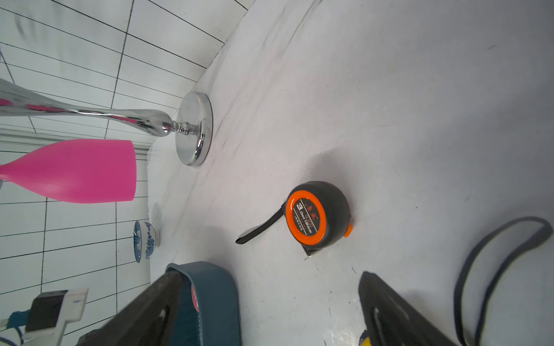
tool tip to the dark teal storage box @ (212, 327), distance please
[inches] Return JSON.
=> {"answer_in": 9.1}
